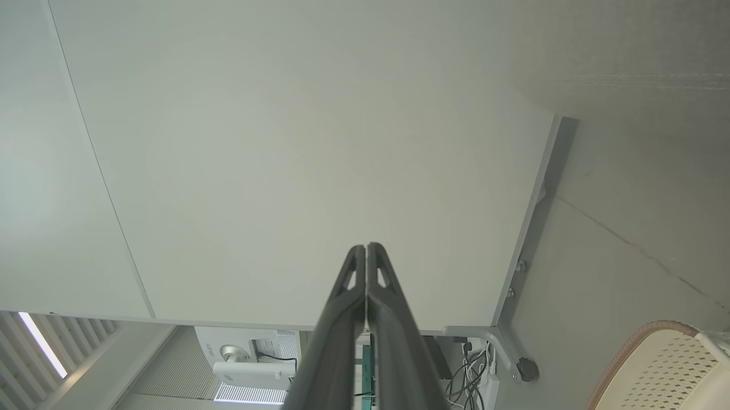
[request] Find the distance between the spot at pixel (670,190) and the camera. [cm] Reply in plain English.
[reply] From where the picture was taken, the spot at pixel (670,190) is about 42.3 centimeters away.
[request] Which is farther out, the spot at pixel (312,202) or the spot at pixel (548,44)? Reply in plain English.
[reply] Ranking the spot at pixel (312,202) and the spot at pixel (548,44) by depth, the farther comes out as the spot at pixel (312,202).
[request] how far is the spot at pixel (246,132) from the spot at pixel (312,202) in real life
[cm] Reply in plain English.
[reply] The distance of the spot at pixel (312,202) from the spot at pixel (246,132) is about 22.9 centimeters.
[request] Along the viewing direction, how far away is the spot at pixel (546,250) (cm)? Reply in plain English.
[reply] The depth at the spot at pixel (546,250) is 73.3 centimeters.
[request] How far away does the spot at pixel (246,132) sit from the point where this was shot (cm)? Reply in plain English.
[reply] In this image, the depth of the spot at pixel (246,132) is roughly 65.5 centimeters.
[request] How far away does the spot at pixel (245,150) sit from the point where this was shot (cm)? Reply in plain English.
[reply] Relative to the camera, the spot at pixel (245,150) sits at a depth of 67.1 centimeters.
